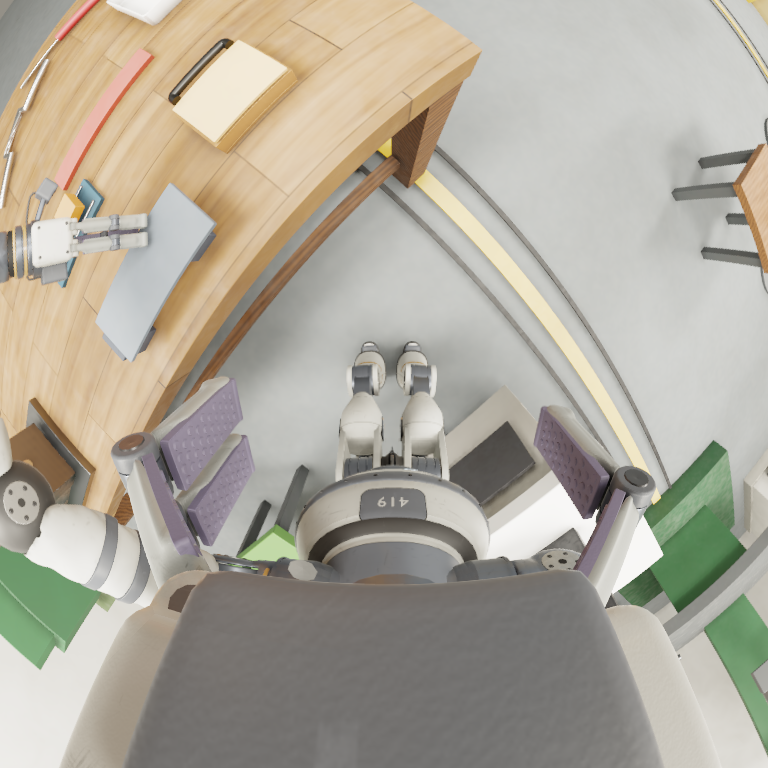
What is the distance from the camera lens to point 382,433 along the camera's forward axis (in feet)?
2.632

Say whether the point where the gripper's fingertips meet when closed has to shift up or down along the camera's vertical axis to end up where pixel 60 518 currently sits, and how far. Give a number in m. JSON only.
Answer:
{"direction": "down", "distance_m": 0.104}

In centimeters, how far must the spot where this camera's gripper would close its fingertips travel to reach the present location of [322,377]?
129.6

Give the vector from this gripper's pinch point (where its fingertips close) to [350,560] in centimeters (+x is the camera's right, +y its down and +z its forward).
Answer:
(-4.4, 20.1, 24.8)

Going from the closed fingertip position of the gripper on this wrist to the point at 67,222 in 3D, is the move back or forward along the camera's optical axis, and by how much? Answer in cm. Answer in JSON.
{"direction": "forward", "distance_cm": 9.8}

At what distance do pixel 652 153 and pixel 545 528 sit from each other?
1.710 meters

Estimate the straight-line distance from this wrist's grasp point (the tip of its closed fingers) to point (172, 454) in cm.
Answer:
8.0

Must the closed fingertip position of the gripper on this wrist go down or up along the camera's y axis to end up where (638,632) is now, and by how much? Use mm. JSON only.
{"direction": "down", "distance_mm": 16}

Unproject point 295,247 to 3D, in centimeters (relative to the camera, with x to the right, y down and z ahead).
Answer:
(-34.3, -52.9, 121.4)

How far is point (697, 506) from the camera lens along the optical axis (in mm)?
1520

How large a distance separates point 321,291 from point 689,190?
5.752ft

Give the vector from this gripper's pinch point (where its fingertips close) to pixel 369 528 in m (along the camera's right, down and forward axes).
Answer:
(-0.022, 0.171, 0.284)

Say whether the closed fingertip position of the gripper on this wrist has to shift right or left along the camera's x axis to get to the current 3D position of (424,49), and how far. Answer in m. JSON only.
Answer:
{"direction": "right", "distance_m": 0.056}

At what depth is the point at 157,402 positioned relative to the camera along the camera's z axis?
20.40 inches

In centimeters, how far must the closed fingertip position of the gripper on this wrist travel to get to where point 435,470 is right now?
59.8

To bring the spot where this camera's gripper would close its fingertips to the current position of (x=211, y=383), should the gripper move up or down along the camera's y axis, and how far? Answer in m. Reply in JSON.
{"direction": "up", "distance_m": 0.017}

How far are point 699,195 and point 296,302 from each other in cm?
188.0

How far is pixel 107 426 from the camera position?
1.776 ft

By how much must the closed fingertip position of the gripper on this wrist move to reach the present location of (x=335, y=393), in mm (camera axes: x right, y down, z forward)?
(-208, 23, 1294)

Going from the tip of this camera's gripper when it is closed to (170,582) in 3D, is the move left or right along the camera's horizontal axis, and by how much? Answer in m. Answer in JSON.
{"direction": "left", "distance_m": 0.037}
